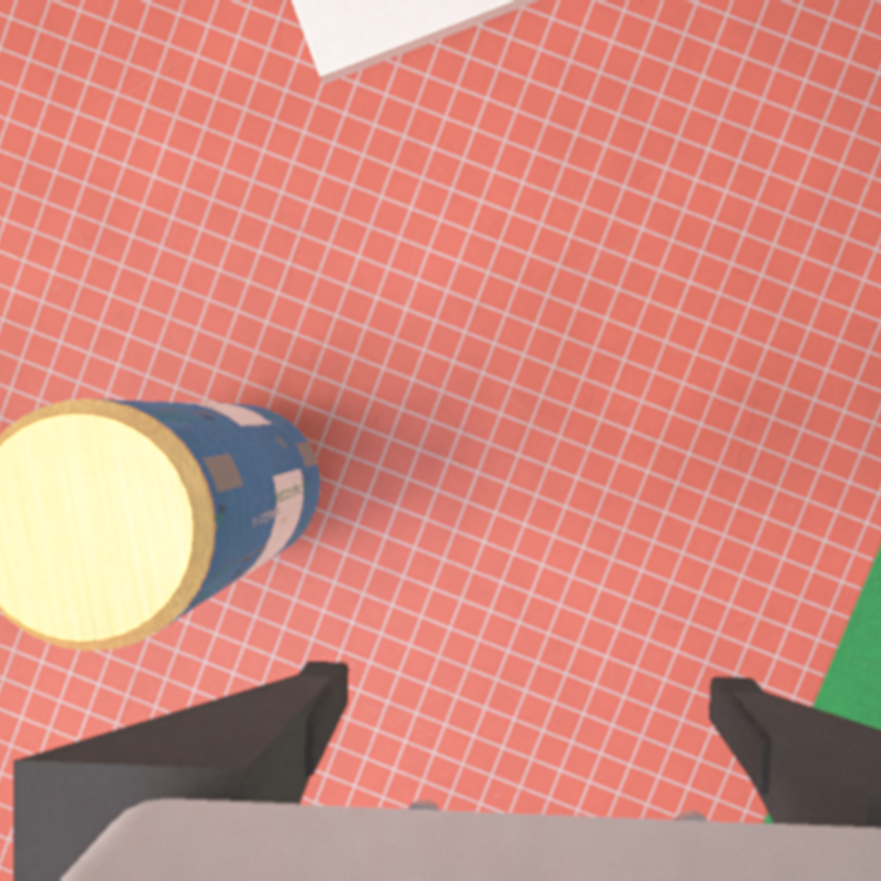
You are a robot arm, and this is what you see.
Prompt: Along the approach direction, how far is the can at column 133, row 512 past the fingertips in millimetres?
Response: 24 mm.

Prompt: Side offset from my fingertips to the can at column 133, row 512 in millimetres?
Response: 99 mm left.

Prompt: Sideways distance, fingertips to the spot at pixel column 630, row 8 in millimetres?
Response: 48 mm right.

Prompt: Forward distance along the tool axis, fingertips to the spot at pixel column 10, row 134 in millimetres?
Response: 148 mm.

